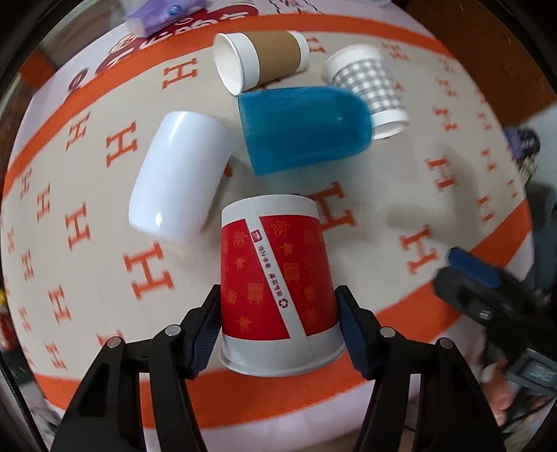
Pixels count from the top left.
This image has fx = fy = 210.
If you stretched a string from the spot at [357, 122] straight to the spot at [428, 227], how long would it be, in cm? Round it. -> 14 centimeters.
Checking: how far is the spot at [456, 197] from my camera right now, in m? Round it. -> 0.20 meters.
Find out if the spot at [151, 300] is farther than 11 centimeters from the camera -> Yes.
